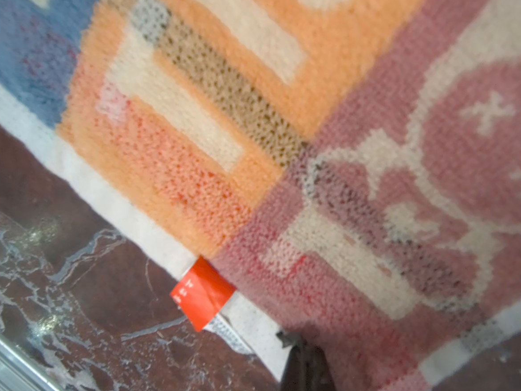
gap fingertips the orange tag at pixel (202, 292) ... 36mm
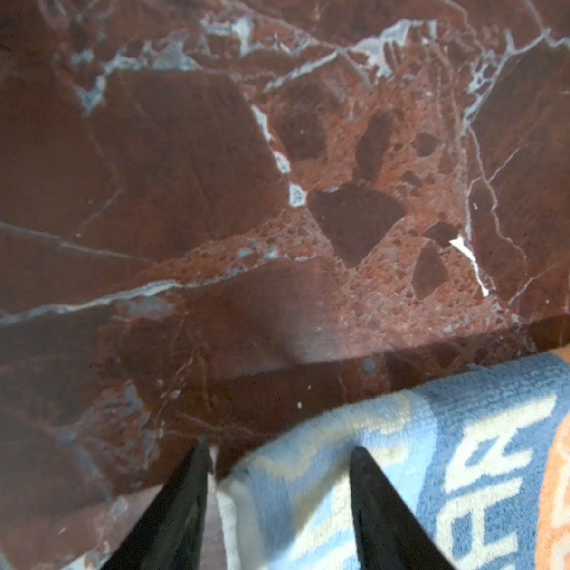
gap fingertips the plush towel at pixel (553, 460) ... 118mm
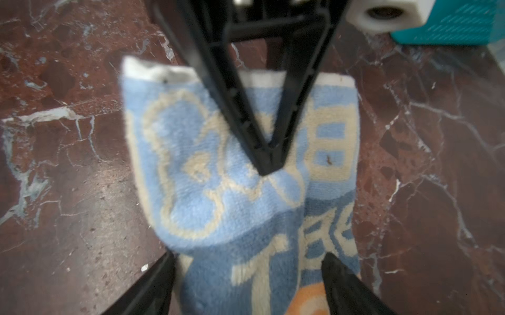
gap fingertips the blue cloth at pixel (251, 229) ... 24mm
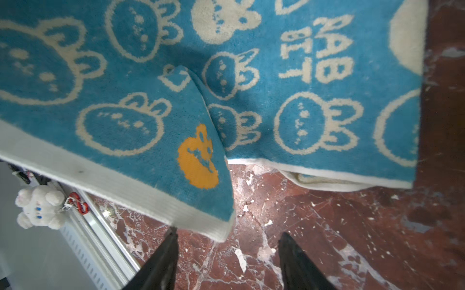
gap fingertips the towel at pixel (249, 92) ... 114mm
